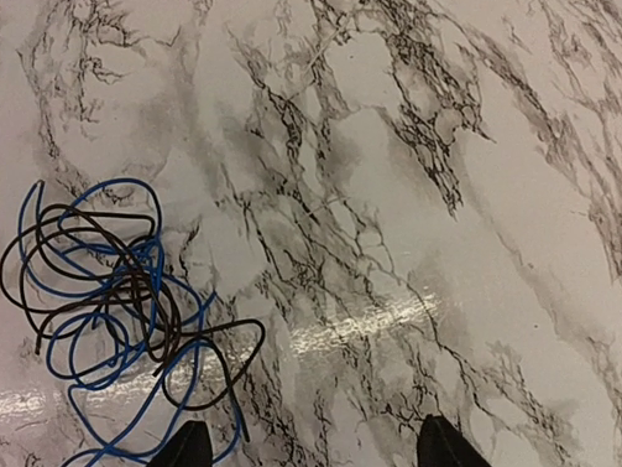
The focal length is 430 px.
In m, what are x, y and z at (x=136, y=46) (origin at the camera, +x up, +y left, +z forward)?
(0.114, 0.107, 0.230)

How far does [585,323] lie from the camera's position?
0.699ft

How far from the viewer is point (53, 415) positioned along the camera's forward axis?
0.577 ft

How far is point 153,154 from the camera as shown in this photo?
0.214 metres

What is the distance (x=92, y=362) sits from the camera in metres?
0.185

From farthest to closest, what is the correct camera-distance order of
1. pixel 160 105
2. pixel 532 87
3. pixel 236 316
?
pixel 532 87, pixel 160 105, pixel 236 316

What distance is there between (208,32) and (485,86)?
0.177 meters

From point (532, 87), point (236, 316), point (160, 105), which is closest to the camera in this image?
point (236, 316)

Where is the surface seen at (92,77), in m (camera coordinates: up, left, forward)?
(0.094, 0.133, 0.223)

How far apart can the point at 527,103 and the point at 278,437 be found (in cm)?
24.7

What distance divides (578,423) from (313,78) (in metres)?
0.254

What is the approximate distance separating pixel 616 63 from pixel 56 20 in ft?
1.411

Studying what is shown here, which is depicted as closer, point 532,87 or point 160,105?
point 160,105

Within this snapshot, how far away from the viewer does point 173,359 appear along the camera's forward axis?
0.565 feet

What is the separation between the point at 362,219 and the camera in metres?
0.216

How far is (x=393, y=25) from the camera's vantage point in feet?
0.822

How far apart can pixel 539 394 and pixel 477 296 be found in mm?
68

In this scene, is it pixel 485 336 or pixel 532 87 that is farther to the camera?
pixel 532 87

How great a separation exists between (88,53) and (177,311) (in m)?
0.176

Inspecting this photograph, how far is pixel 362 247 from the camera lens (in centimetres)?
21.2

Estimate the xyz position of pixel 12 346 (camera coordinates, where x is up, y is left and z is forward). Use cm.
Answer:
(-6.0, 15.7, 18.1)

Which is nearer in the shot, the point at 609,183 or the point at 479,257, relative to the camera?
the point at 479,257

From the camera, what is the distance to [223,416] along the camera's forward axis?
0.186m
